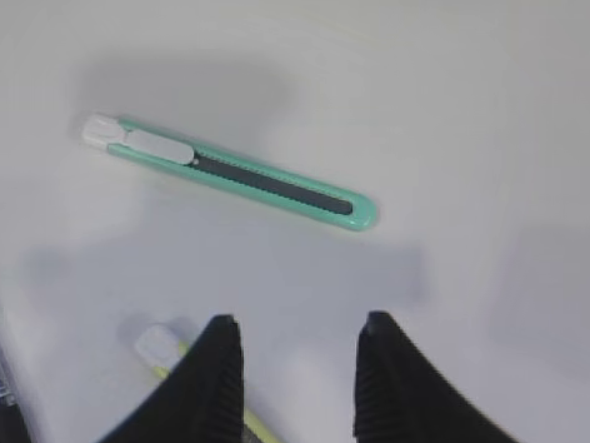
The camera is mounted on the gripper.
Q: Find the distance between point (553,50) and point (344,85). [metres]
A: 0.099 meters
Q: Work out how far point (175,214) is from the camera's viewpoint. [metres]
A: 0.263 meters
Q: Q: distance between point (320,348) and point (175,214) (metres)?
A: 0.083 meters
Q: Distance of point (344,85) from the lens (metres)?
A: 0.279 meters
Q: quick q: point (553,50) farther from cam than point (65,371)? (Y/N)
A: Y
